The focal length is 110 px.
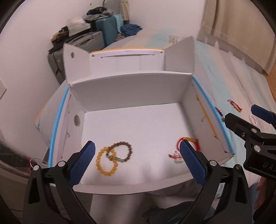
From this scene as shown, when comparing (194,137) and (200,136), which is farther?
(194,137)

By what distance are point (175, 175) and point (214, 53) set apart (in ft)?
3.66

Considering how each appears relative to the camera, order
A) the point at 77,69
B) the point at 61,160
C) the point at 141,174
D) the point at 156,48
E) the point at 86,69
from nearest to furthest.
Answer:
the point at 61,160 → the point at 141,174 → the point at 77,69 → the point at 86,69 → the point at 156,48

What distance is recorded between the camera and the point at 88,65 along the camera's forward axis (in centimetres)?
38.3

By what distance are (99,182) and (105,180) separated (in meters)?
0.02

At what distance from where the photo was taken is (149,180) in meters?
0.21

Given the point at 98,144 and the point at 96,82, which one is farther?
the point at 98,144

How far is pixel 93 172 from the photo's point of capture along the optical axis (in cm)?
22.1

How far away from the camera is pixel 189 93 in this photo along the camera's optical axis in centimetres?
28.3

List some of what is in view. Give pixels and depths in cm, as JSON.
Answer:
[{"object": "white box", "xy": [131, 89], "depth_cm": 27.7}]

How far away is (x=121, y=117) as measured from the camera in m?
0.31

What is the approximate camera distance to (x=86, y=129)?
0.29 metres

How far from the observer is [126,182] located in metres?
0.21

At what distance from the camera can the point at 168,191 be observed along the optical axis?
19.7 cm

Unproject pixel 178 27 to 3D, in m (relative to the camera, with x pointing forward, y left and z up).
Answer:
(0.846, -0.467, 0.969)

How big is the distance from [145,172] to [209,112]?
20.8cm

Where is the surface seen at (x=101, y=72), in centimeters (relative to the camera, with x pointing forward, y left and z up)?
(43.4, 16.2, 18.2)

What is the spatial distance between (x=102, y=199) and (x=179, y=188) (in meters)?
0.19
